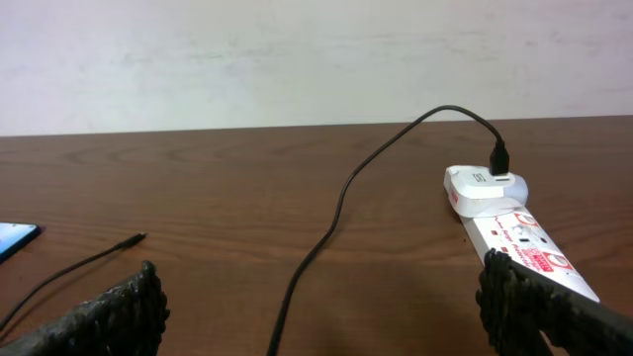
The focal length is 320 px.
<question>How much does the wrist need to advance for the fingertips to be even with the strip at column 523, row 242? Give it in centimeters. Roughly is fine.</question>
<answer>Measured along the approach axis, the fingertips are short of the strip at column 523, row 242 by 17 centimeters.</answer>
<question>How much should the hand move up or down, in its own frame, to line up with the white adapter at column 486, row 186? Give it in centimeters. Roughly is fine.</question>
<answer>The gripper's vertical error to the white adapter at column 486, row 186, expressed in its own frame, is 7 centimeters down.</answer>
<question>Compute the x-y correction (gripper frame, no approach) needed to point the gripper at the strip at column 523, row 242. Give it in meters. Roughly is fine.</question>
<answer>To line the gripper up with the strip at column 523, row 242 in its own frame, it should move 0.19 meters to the right and 0.10 meters down.</answer>
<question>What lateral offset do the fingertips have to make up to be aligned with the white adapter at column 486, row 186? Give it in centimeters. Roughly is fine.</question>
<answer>Seen from the wrist camera, the white adapter at column 486, row 186 is offset from the fingertips by 17 centimeters to the right.</answer>
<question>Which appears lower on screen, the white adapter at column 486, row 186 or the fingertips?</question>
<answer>The fingertips are lower in the photo.</answer>
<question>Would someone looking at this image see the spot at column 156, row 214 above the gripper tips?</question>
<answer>Yes.</answer>
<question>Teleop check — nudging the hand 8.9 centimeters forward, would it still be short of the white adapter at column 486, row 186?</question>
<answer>Yes</answer>
